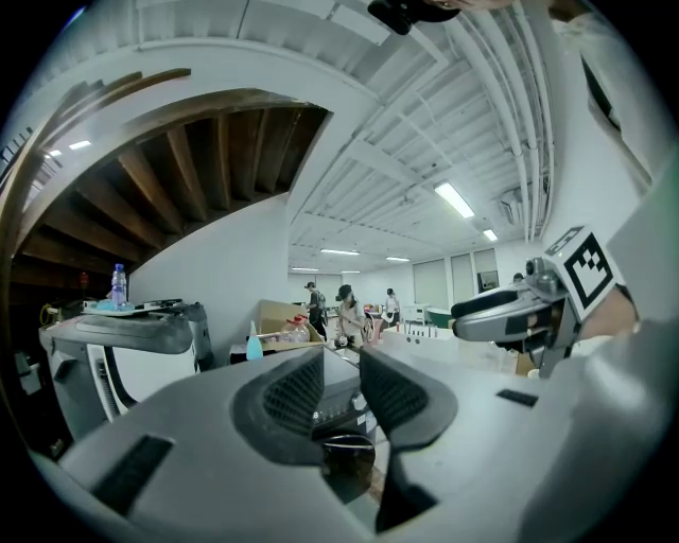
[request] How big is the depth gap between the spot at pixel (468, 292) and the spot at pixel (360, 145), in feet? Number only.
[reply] 10.7
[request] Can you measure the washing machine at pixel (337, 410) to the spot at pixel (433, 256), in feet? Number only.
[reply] 19.5
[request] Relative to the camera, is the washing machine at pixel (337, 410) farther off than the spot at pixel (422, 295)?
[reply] No
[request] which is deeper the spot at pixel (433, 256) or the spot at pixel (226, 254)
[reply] spot at pixel (433, 256)
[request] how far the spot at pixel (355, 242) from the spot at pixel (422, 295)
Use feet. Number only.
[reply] 10.6
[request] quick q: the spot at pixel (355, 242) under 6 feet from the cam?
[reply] No
